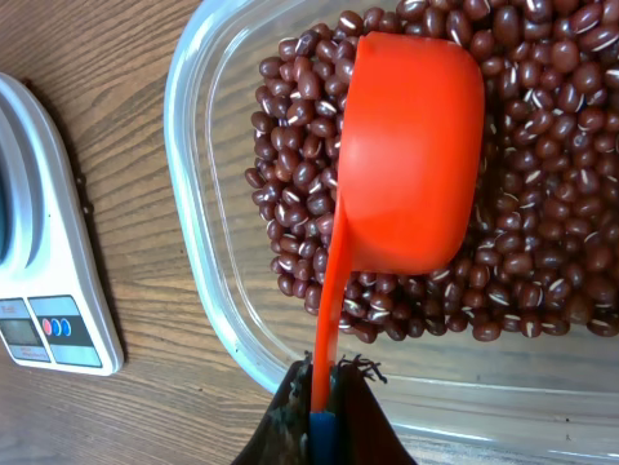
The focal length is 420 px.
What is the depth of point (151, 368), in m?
0.280
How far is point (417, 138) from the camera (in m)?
0.088
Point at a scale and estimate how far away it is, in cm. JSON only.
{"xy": [43, 292], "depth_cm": 29.1}
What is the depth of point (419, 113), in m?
0.089
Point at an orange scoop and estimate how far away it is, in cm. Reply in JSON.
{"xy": [414, 109], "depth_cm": 8.9}
